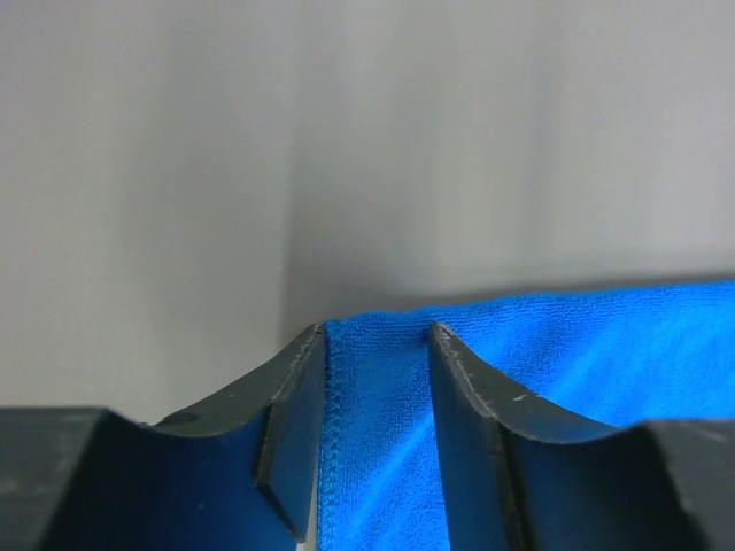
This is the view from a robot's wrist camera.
the surface at (489, 385) depth (from camera) (cm):
9.2
the surface at (194, 60) observed depth (cm):
13.0
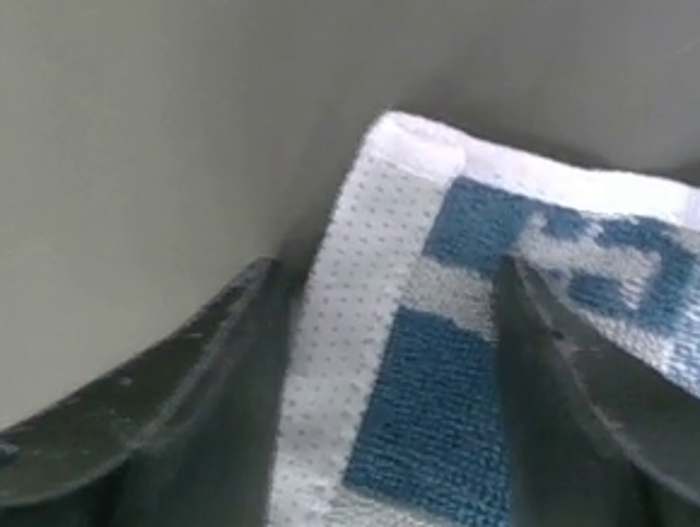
the surface at (102, 85) depth (from camera) (cm):
13.7
the surface at (525, 112) observed depth (cm):
14.1
